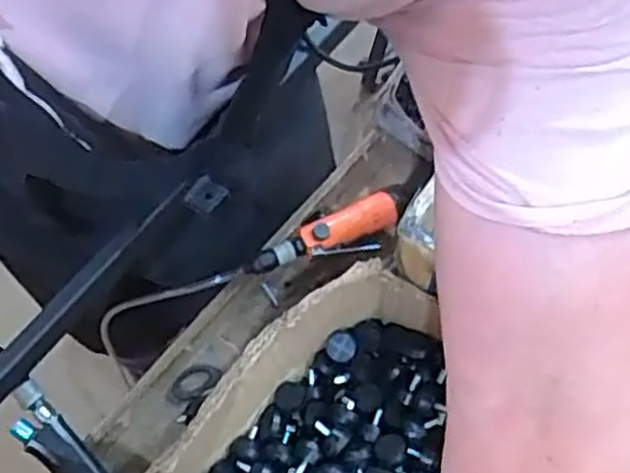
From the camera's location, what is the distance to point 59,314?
0.552 m

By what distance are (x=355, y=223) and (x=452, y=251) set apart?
504mm

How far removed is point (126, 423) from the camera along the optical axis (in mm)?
760

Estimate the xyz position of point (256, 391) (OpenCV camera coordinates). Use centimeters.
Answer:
(-5.3, 13.9, 67.5)

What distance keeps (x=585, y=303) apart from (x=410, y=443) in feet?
1.268

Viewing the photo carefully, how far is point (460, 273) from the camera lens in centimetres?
33.0

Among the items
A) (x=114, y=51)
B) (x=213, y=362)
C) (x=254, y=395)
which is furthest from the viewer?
(x=213, y=362)

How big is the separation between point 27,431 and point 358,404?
12.20 inches

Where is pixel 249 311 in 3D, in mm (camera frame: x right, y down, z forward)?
(-72, 83, 829)

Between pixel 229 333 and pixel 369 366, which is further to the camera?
pixel 229 333

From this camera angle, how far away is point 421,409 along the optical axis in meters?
0.672

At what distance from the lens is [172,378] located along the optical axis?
0.802 meters

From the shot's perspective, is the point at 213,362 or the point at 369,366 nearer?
the point at 369,366

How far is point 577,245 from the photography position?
30.1 cm

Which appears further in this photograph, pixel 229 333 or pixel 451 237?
pixel 229 333

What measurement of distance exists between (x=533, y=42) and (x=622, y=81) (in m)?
0.037

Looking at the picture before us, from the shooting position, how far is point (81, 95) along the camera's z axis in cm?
40.6

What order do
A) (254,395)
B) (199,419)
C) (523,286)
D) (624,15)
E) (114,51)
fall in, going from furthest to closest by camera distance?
(254,395)
(199,419)
(114,51)
(523,286)
(624,15)

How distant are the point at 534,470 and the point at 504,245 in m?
0.105

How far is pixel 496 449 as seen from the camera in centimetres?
34.0

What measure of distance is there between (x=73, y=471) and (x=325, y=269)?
332 mm

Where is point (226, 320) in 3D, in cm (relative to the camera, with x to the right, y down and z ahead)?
(-9.7, 9.1, 82.4)

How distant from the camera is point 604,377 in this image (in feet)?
1.069
